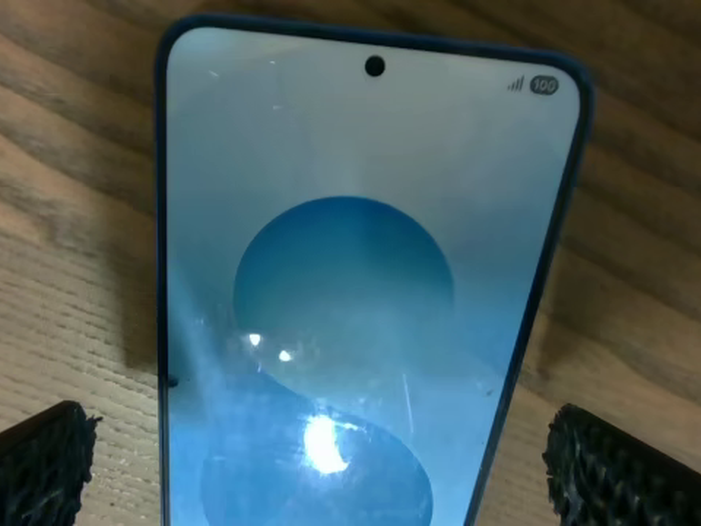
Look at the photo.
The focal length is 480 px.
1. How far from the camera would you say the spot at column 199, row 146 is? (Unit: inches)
3.3 in or so.
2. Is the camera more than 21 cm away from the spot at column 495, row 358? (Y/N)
N
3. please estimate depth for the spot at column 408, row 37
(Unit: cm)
Its depth is about 8.4 cm.
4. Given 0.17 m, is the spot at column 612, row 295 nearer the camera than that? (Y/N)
Y
